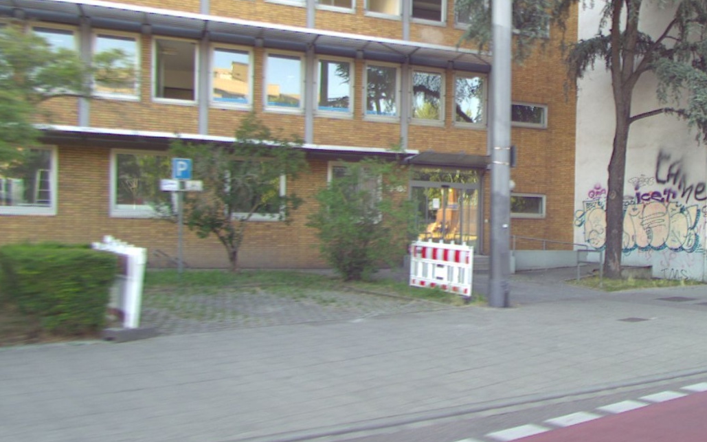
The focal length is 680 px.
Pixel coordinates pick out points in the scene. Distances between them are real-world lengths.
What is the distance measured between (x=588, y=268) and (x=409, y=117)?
7209mm

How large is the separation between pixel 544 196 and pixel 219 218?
1182cm

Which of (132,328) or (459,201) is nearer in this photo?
(132,328)

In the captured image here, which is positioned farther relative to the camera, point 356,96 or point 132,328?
point 356,96

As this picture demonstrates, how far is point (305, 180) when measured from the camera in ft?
68.5

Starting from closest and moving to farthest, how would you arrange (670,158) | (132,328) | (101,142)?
(132,328)
(101,142)
(670,158)

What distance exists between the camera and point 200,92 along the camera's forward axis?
65.8 feet

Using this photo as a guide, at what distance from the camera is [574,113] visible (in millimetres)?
23822

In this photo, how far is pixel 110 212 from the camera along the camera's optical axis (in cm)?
1964

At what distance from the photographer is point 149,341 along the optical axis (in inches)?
347

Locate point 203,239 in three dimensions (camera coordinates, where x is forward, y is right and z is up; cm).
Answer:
(2014, -421, -53)

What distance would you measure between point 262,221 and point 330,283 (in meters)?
5.14

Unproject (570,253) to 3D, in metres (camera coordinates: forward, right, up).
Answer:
(21.52, 7.06, -1.02)

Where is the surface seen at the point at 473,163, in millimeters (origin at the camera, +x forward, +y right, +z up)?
(21799, 3885, 1797)

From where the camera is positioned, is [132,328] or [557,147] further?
[557,147]

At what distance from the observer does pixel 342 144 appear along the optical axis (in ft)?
63.7

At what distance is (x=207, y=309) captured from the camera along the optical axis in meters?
11.9

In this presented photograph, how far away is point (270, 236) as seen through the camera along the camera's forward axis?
811 inches

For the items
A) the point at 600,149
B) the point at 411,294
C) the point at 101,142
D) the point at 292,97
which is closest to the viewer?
the point at 411,294

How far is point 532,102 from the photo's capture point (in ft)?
76.8

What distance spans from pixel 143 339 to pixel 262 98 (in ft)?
54.7

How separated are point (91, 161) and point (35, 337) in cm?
1157

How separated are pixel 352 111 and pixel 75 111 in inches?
296
